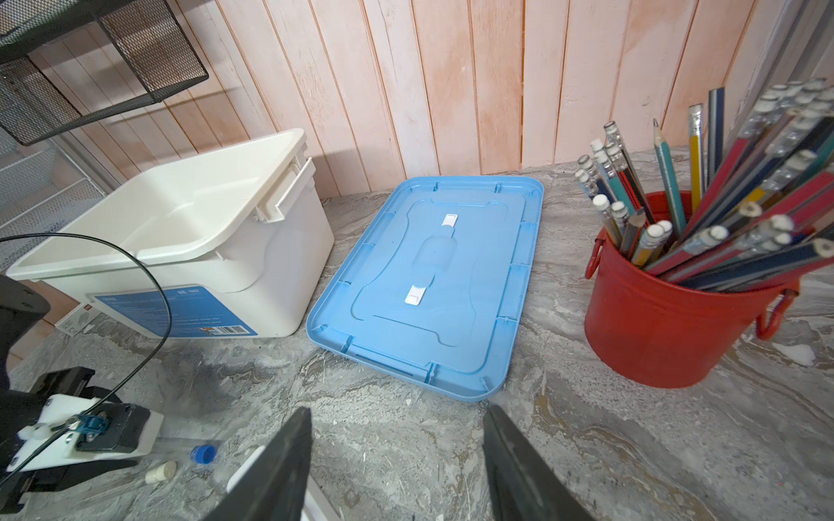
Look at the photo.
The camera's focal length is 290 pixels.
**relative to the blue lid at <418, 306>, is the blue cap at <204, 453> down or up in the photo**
Down.

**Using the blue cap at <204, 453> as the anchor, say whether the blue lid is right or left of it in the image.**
Right.

